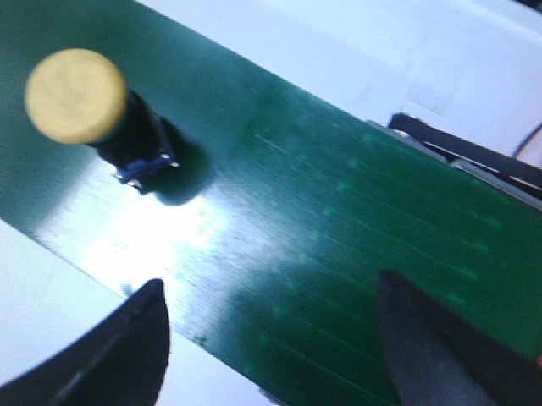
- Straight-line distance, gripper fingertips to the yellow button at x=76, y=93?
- 0.108 meters
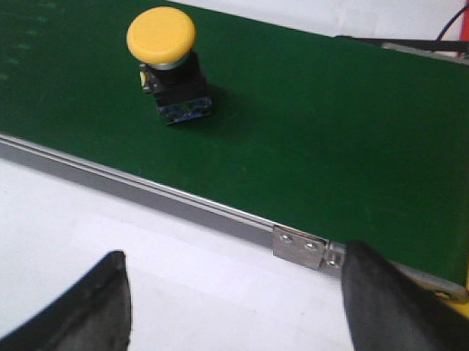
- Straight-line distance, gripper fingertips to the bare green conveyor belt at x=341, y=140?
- 0.193 meters
